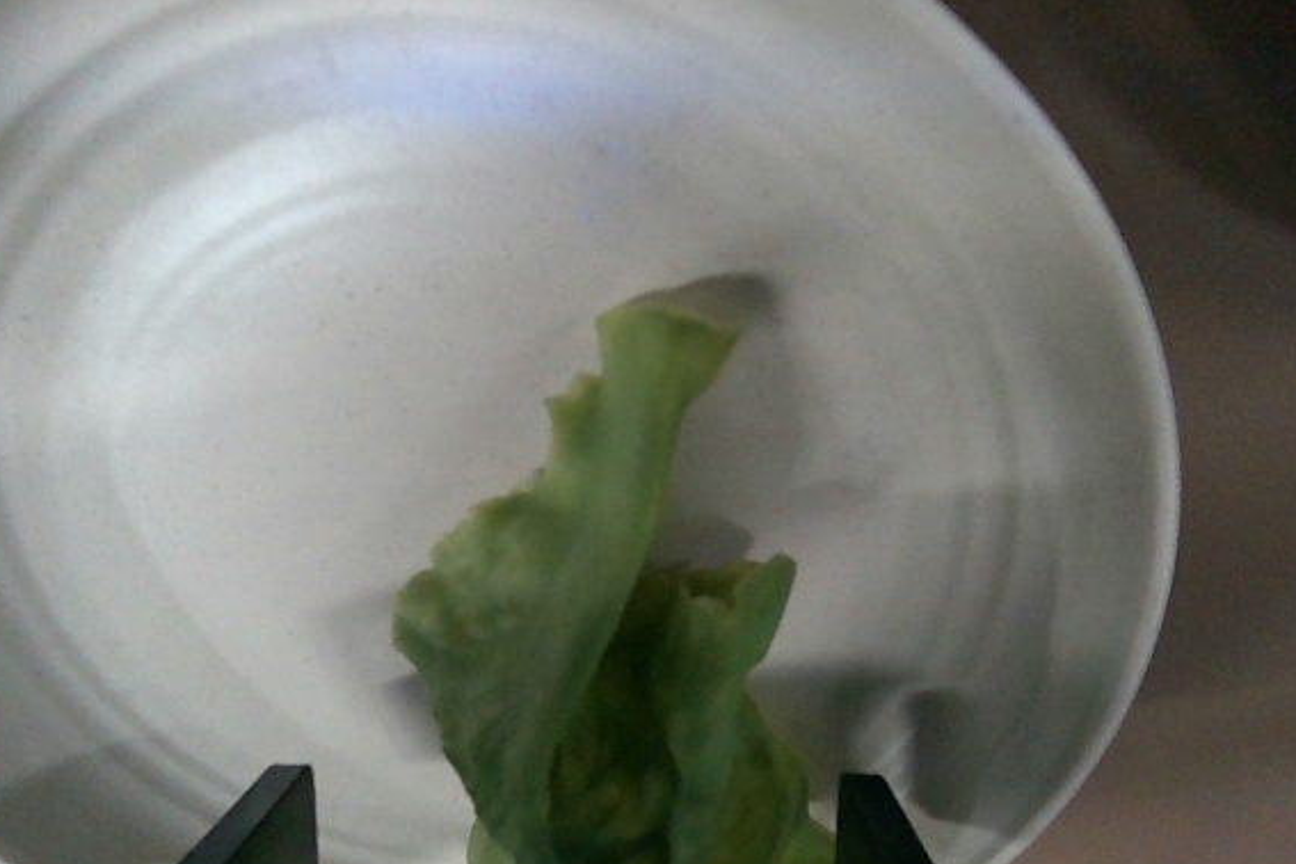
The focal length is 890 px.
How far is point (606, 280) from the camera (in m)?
0.119
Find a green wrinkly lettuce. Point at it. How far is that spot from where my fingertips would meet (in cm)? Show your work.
Where the fingertips would meet: pixel (577, 815), depth ≈ 16.4 cm
Green wrinkly lettuce: pixel (650, 837), depth ≈ 12.0 cm
Ahead = object depth - fingertip depth = 12.0 - 16.4 = -4.4 cm
Right of the fingertips ≈ 1.3 cm
Down from the fingertips ≈ -1.4 cm
Total distance = √(ahead² + right² + down²) = √((-4.4)² + 1.3² + (-1.4)²) = 4.8 cm
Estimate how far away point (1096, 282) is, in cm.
9.6
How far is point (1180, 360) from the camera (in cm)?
12.4
